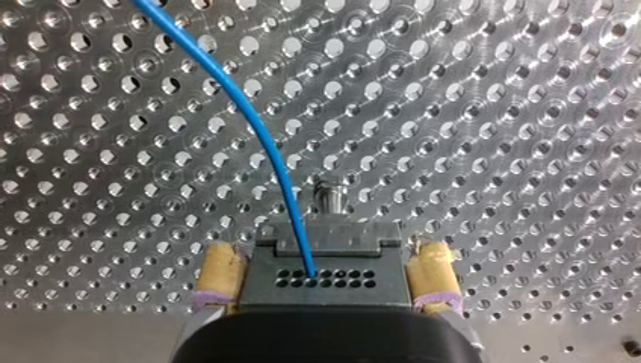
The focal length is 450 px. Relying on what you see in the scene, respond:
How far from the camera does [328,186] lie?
24.8 cm

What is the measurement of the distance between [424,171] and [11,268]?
26.2cm

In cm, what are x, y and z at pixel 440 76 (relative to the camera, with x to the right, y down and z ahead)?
(5.7, -5.7, 22.0)

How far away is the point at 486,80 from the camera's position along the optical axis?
22.1 centimetres

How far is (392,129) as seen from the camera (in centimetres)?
23.4

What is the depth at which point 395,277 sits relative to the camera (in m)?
0.117

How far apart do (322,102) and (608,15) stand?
0.135 m

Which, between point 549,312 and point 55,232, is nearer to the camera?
point 55,232

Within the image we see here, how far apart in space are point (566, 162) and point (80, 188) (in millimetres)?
266

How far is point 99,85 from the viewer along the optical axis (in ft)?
0.742

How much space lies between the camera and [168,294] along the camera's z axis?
0.294 metres

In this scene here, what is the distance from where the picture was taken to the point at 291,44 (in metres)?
0.214

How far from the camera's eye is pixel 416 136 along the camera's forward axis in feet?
0.775

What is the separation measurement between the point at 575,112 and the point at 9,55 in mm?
278

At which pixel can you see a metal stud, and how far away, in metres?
(328, 197), 0.247 metres

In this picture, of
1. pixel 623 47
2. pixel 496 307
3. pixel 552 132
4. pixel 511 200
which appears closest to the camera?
pixel 623 47

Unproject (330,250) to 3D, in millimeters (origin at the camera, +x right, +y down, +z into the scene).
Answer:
(2, 15, 124)

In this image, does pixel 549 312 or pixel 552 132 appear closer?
pixel 552 132

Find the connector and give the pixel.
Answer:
(318, 268)
